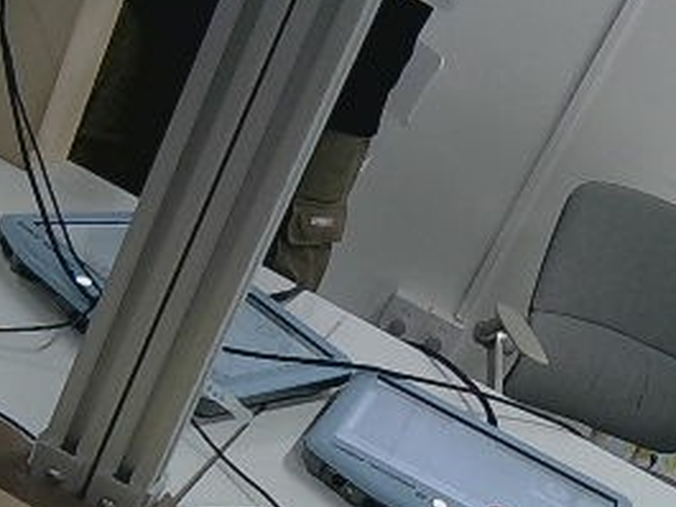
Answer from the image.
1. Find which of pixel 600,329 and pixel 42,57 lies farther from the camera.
pixel 600,329
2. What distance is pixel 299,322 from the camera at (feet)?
3.7
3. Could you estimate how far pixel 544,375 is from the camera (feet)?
6.6
